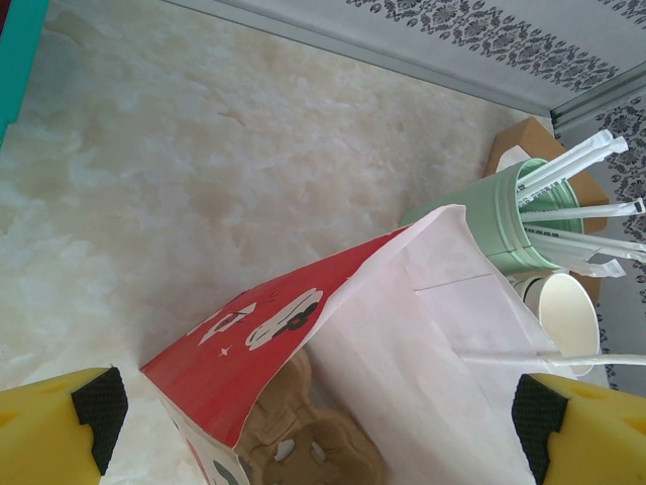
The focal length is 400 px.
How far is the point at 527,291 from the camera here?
0.343 metres

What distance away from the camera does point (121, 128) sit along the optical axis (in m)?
0.347

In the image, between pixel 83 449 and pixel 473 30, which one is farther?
pixel 473 30

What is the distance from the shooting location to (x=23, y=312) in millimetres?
286

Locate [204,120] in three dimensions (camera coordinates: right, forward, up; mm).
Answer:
(-109, 386, 122)

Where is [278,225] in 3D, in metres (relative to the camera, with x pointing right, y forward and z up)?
(-0.038, 0.400, 0.020)

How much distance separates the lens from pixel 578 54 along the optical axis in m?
0.603

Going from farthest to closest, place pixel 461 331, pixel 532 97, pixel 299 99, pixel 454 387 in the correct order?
pixel 532 97
pixel 299 99
pixel 454 387
pixel 461 331

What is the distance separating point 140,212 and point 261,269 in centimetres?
11.9

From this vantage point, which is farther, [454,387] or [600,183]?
[600,183]

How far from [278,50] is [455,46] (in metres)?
0.274

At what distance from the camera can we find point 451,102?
581mm

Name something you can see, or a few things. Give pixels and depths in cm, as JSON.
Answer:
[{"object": "brown cardboard tray", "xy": [302, 445], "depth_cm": 35.7}]

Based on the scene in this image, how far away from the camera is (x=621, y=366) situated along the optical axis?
67.5 centimetres

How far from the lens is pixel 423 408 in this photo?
241mm

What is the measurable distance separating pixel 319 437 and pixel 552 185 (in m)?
0.325

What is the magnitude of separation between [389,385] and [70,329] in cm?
23.8

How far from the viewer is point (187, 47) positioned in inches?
15.52
